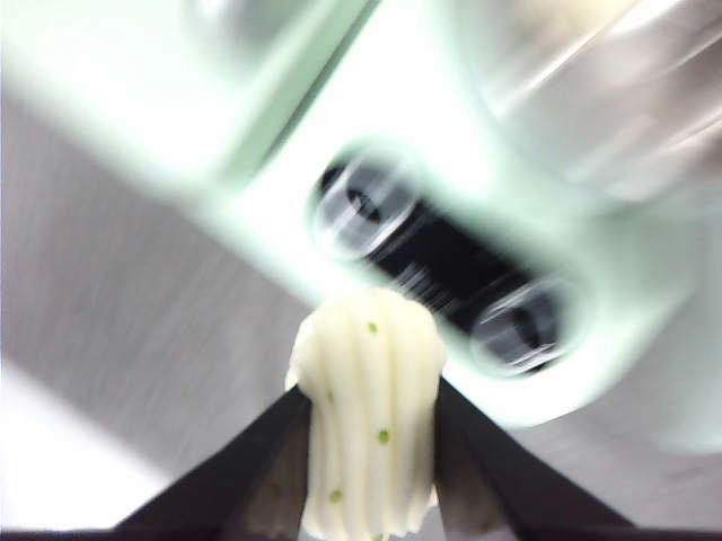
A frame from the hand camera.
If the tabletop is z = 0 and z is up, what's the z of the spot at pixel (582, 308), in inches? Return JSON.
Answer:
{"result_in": 2.2}
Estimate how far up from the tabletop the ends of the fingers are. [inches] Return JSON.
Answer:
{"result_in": 6.1}
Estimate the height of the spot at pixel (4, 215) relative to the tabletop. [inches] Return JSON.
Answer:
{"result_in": 0.0}
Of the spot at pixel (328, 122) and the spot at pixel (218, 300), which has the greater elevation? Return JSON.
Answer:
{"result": "spot at pixel (328, 122)"}
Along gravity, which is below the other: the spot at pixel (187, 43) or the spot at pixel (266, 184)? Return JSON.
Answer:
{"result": "spot at pixel (266, 184)"}
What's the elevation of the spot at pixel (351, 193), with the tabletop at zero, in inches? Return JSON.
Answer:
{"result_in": 2.9}
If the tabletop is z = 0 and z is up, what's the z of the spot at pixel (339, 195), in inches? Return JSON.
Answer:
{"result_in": 2.8}
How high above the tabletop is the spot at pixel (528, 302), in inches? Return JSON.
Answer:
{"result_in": 2.9}
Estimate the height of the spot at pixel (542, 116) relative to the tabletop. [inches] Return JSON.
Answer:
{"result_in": 2.7}
